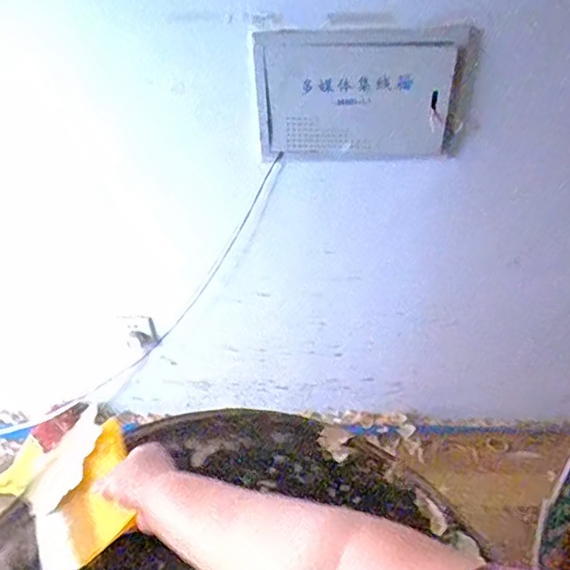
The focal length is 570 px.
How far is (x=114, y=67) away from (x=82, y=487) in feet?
2.332

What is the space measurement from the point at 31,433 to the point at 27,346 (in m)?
0.220

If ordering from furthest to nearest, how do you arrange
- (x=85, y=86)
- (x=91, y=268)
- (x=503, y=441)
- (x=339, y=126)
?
1. (x=503, y=441)
2. (x=91, y=268)
3. (x=85, y=86)
4. (x=339, y=126)

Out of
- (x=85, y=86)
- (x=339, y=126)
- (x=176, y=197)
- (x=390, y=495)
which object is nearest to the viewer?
(x=390, y=495)

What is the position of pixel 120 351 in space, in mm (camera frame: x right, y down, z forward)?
(-415, 167, 1446)

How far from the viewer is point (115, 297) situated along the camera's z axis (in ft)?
4.483

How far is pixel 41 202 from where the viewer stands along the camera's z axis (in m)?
1.235

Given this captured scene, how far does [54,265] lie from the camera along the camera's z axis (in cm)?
133.3

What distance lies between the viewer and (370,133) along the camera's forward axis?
0.928m

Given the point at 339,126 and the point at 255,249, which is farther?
the point at 255,249

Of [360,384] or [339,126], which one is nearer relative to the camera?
[339,126]

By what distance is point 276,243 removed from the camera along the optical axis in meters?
1.139

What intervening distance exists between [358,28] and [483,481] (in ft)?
3.945

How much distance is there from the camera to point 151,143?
1076mm

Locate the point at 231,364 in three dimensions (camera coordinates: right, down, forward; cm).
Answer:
(-13.0, 19.4, 139.5)

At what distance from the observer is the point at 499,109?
0.817 m

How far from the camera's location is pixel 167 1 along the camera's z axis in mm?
863

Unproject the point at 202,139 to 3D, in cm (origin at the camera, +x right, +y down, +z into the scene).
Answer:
(-14.6, -26.0, 102.3)

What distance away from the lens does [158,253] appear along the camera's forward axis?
126.8cm

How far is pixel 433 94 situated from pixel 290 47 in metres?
0.224

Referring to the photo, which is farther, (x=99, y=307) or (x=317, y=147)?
(x=99, y=307)

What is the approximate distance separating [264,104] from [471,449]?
3.444 ft

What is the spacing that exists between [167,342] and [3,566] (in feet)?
2.706
